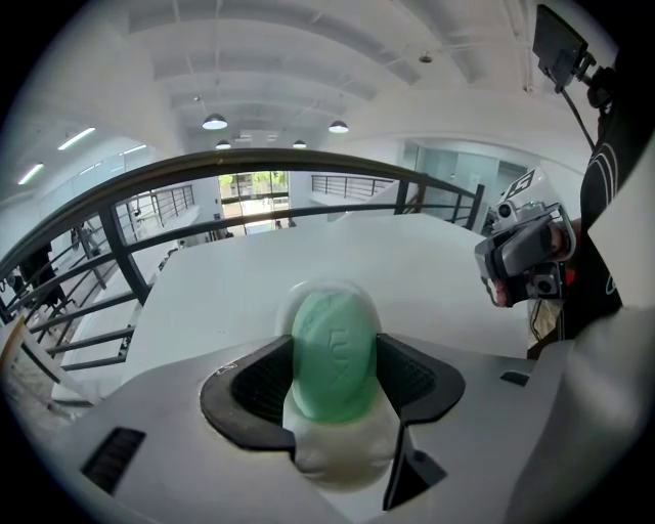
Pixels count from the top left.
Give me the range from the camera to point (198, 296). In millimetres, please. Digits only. 192
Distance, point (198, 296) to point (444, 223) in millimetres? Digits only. 1063
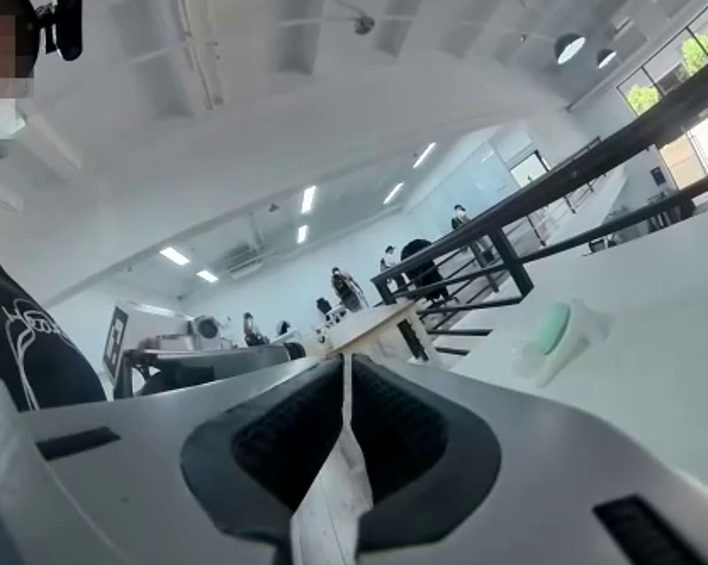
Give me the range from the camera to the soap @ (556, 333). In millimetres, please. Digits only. 336
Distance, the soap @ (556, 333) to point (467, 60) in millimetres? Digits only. 5190
